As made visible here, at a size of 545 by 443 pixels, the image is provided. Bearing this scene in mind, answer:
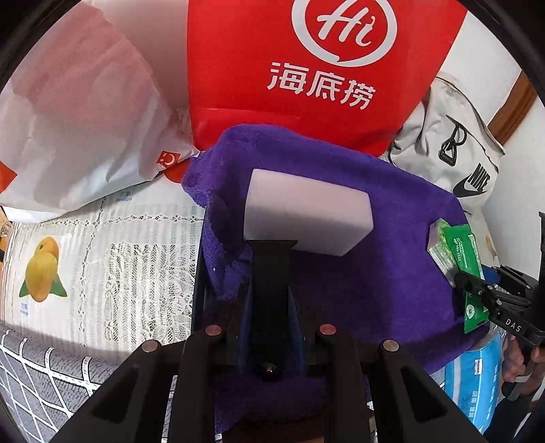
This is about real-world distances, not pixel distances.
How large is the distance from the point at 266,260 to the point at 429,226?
22.3 centimetres

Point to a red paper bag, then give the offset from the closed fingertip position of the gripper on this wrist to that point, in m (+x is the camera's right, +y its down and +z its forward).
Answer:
[306, 68], offset (0.030, -0.167, -0.007)

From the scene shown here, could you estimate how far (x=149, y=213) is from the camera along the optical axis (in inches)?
6.14

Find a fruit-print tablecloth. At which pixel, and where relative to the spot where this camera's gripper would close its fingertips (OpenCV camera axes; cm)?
[102,256], offset (-13.6, -1.9, 0.0)

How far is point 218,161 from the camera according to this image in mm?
147

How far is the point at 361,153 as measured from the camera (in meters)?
0.19

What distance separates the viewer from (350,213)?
0.12m

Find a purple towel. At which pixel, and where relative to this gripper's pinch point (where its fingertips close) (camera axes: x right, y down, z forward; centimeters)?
[374, 273], offset (9.4, -0.2, 3.7)

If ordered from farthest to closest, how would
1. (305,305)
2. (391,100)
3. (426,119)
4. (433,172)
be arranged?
(433,172) > (426,119) > (391,100) > (305,305)

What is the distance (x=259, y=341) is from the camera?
4.20 inches

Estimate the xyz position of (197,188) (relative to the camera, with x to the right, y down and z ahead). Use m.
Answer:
(-0.046, -0.031, 0.127)

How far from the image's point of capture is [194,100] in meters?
0.15

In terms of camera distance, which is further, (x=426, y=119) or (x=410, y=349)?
(x=426, y=119)

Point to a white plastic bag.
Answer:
(84, 119)

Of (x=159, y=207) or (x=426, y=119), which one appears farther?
(x=426, y=119)

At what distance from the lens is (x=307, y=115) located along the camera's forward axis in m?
0.17

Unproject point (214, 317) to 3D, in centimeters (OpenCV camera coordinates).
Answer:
(-3.2, 4.8, 11.5)

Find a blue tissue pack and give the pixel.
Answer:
[477, 382]

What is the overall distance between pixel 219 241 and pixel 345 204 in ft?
0.26

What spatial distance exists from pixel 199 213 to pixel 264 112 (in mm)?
106

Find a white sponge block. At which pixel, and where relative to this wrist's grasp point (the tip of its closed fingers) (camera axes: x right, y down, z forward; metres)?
(306, 211), offset (0.022, -0.049, -0.014)

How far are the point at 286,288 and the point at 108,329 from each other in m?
0.13

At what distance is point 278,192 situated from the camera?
118 mm
